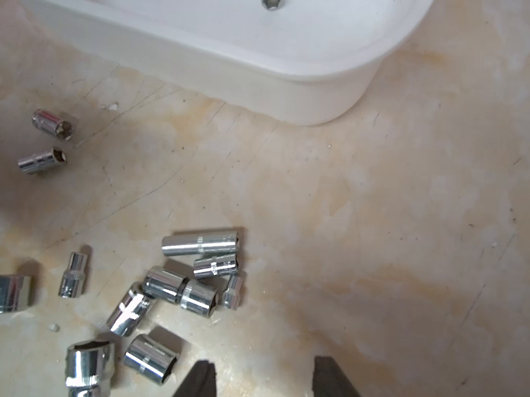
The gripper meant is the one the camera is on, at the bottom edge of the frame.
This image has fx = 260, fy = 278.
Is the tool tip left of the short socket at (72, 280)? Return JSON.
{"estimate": false}

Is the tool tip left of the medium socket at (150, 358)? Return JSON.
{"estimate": false}

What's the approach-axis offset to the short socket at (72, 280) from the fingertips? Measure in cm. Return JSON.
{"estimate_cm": 7.0}

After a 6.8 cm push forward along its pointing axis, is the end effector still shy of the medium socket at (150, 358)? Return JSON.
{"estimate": false}

